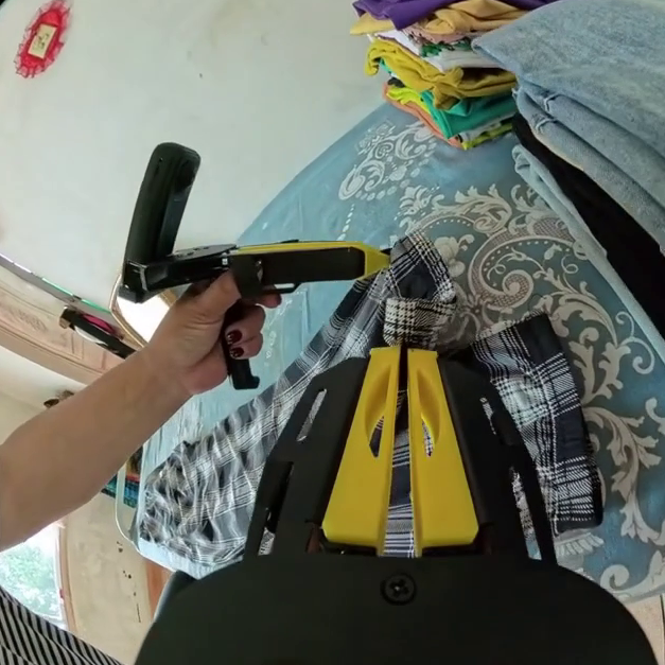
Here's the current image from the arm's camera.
Q: Quick one: depth of the spot at (414, 229)?
A: approximately 42.7 centimetres
Q: Which lies at a shorter distance from the camera: the spot at (572, 483) or the spot at (194, 554)?
A: the spot at (572, 483)
Q: Hey, which is nearer the camera, the spot at (607, 238) or the spot at (504, 241)?
A: the spot at (607, 238)
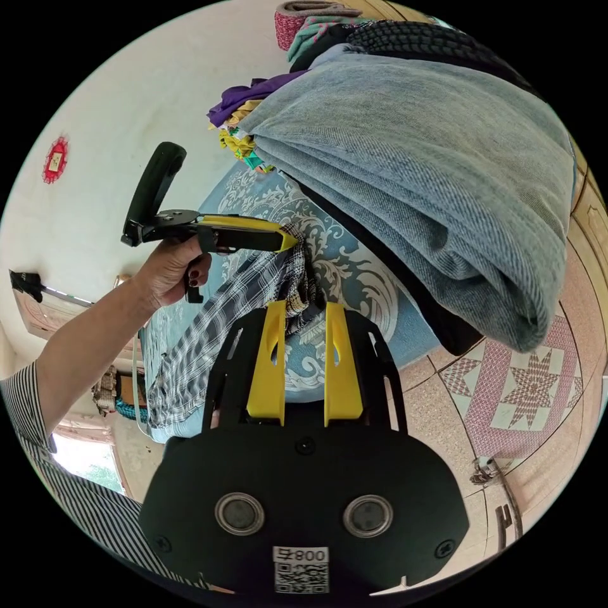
Q: Quick one: depth of the spot at (234, 453)?
A: approximately 4.1 centimetres
Q: Hey, which is nearer the camera, the spot at (247, 239) or the spot at (273, 402)?
A: the spot at (273, 402)
